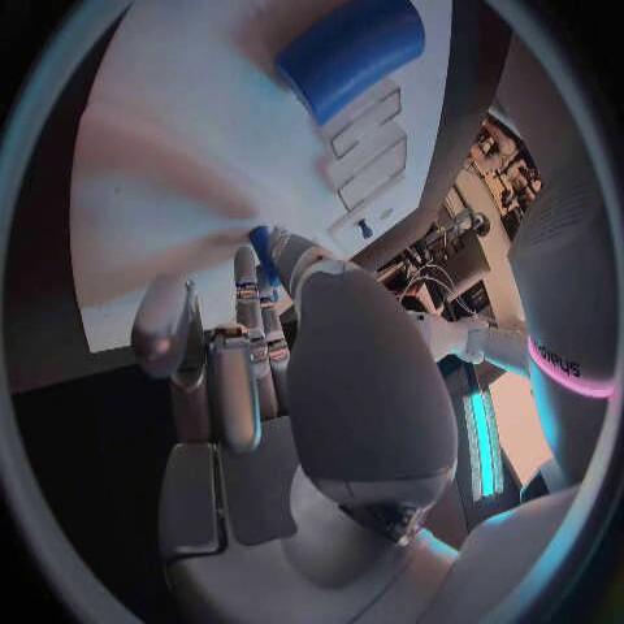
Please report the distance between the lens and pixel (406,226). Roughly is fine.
37 centimeters.
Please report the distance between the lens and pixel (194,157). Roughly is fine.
6 centimeters.
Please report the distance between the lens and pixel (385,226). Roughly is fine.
29 centimeters.
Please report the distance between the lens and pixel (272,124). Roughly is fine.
7 centimeters.
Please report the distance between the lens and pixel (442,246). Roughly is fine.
115 centimeters.
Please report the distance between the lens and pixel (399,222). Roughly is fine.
31 centimeters.
